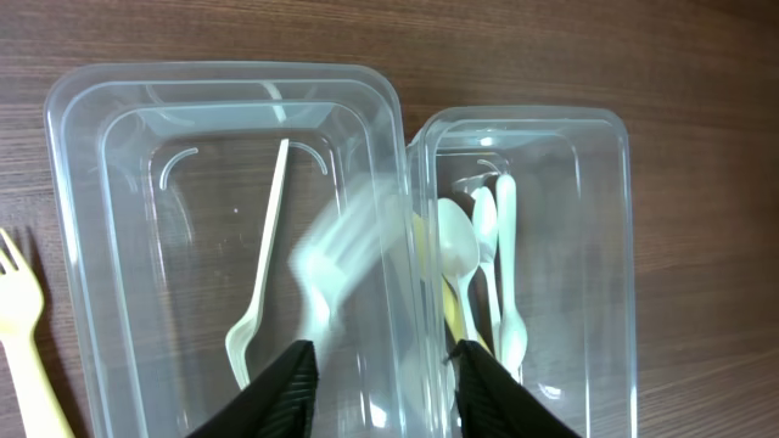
If the white plastic fork near column 22, row 280 and the white spoon near column 513, row 324 traded places, would the white plastic fork near column 22, row 280 end up to the left or right of the white spoon near column 513, row 324?
Right
If the white spoon near column 513, row 324 and the white plastic fork near column 22, row 280 were swept leftward together in the camera's view, which of the white plastic fork near column 22, row 280 or the white spoon near column 513, row 324 would be at the back, liable to be bumped from behind?
The white spoon
If the camera fired its flash, would the white spoon near column 513, row 324 catch more of that light than the white plastic fork near column 22, row 280?
No
